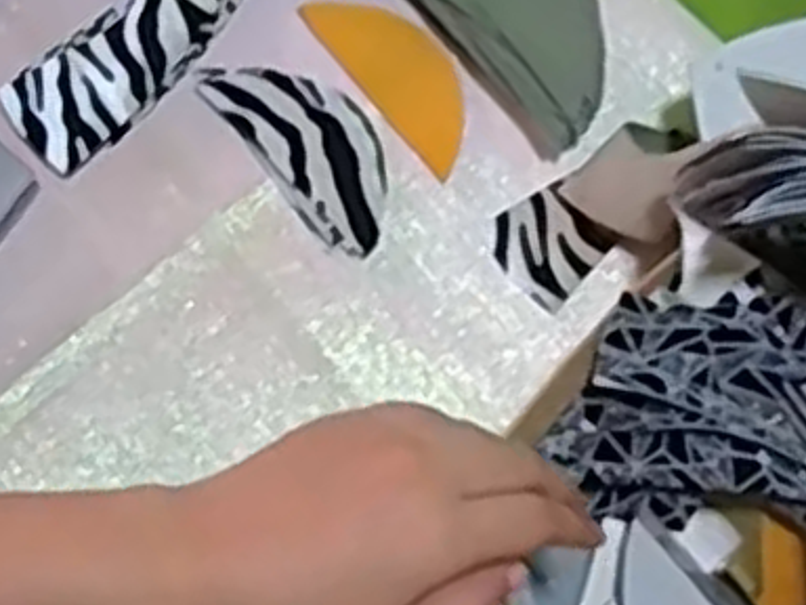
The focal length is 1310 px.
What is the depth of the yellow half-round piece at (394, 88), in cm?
66.4
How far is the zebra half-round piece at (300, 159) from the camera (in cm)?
64.0
